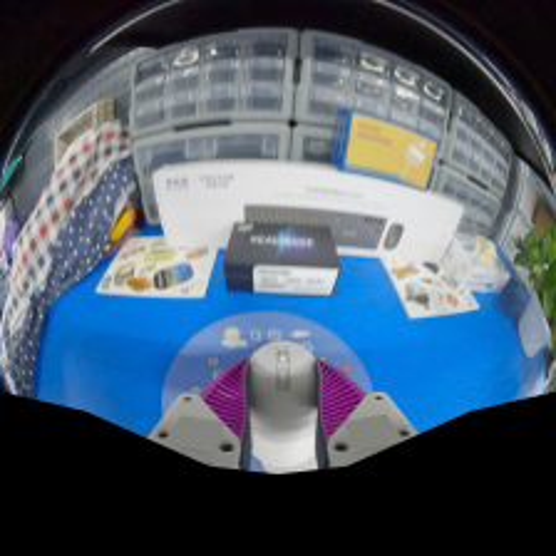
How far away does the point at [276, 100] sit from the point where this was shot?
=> roughly 23.7 cm
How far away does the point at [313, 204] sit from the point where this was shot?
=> roughly 29.3 cm
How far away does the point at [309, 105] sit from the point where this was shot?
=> roughly 24.0 cm
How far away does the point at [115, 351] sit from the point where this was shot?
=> roughly 20.0 cm
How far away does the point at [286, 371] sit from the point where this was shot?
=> roughly 12.7 cm
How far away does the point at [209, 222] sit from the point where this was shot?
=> roughly 31.3 cm
